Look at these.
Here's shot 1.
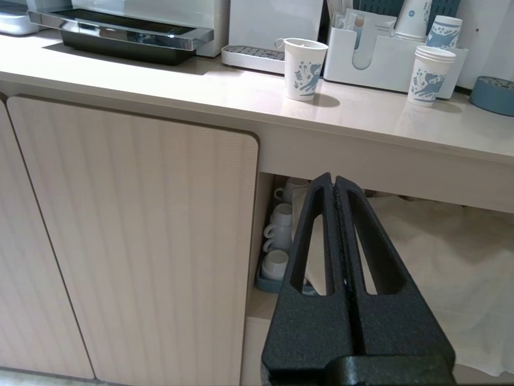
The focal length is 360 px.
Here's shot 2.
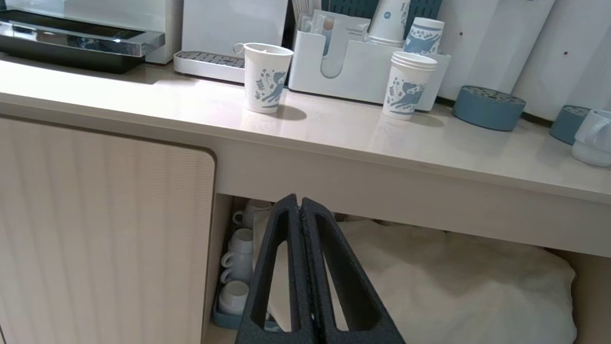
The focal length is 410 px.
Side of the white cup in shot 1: right.
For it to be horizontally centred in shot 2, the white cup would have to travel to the left.
